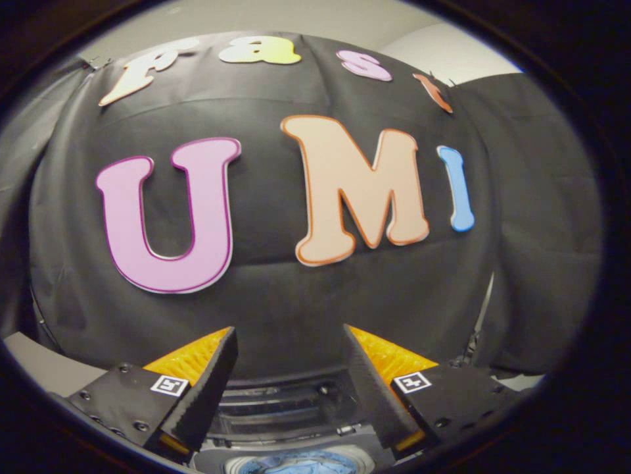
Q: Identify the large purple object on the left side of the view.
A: It is a cutout of the letter U.
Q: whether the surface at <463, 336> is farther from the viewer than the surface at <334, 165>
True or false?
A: True
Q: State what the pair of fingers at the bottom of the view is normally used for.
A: Gripping and holding objects.
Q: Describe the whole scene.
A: A fisheye view shows a black cloth backdrop with colorful letter cutouts attached in two rows. A pair of black and yellow gripper fingers with small square markers reaches in from the bottom, and something blue is partly visible at the lower edge.
